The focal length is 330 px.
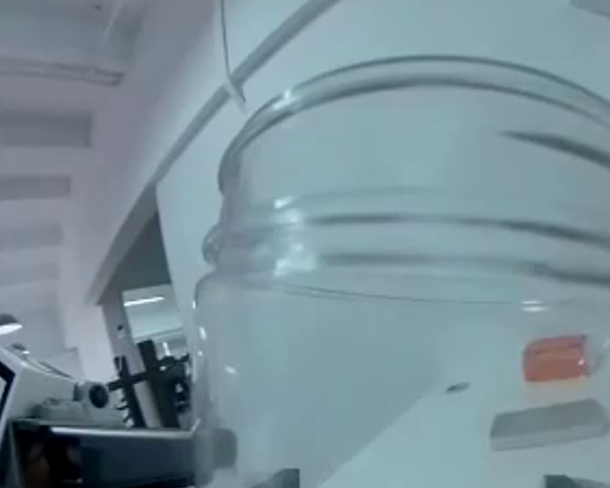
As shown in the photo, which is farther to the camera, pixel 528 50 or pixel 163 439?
pixel 528 50

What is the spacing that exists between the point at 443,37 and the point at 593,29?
40.6 centimetres

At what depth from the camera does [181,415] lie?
3033 millimetres

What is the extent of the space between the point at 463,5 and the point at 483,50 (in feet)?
0.58

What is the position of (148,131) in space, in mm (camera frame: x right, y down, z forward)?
(-1022, -728, 2183)

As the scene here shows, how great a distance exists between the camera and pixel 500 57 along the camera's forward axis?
71.8cm

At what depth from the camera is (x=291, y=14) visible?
3.960 feet

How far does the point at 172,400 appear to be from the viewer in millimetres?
3028

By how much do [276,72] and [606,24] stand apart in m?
1.16

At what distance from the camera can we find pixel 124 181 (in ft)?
8.31

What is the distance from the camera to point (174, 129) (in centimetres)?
188.3

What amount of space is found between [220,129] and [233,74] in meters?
0.26

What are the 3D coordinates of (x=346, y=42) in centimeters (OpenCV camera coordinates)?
(10.2, -70.1, 109.6)

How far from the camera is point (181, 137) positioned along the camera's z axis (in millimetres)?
1841

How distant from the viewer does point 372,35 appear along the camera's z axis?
1.02 m
